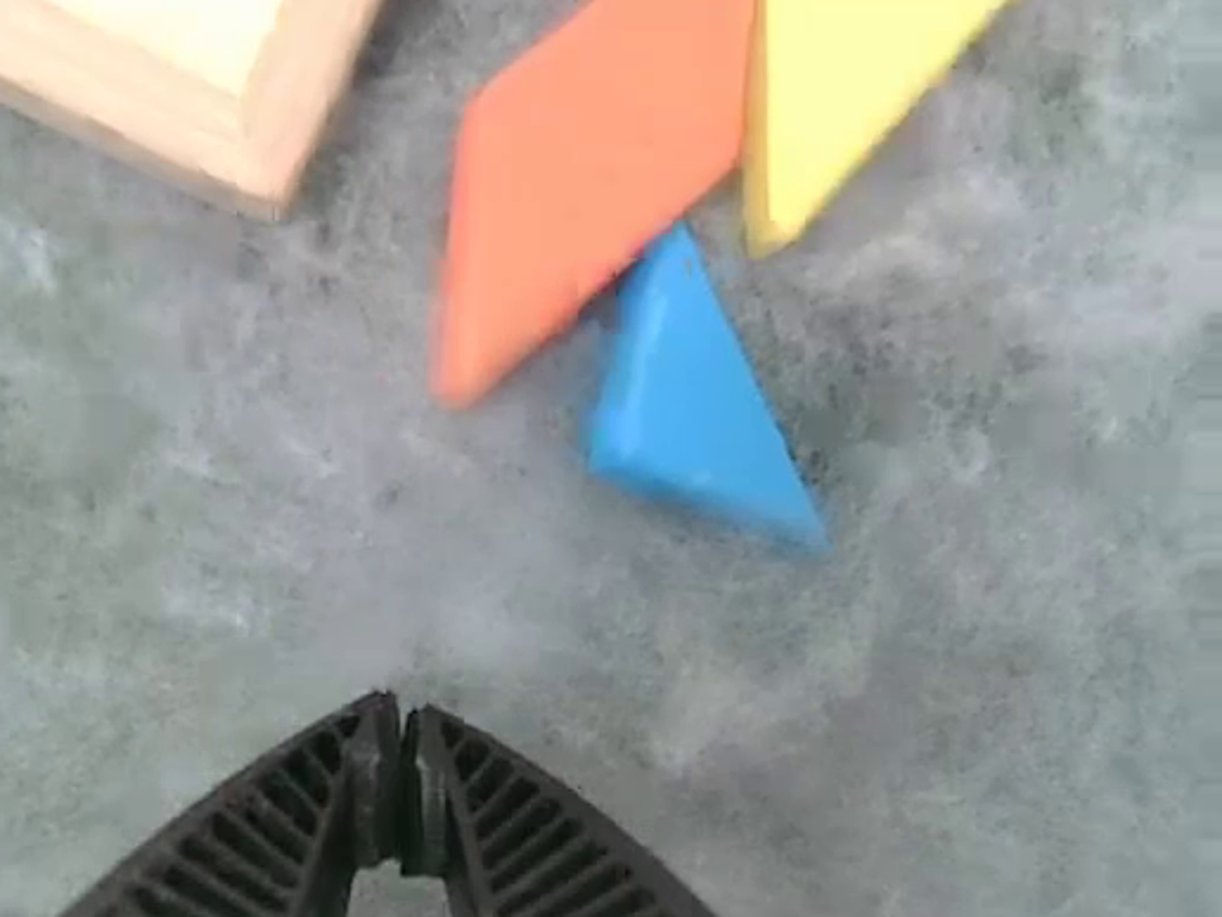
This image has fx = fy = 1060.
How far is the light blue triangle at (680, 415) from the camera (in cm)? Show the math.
Actual size ≈ 2.4 cm
Opposite edges: (588, 458), (756, 381)
Size in the image = √((756 - 588)² + (458 - 381)²) = 185 px
Distance from the camera = focal length · actual size / size in the image = 1060 · 2.4 / 185 = 13.8 cm
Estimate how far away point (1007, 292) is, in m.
0.151
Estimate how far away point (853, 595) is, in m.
0.147
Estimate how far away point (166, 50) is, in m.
0.120
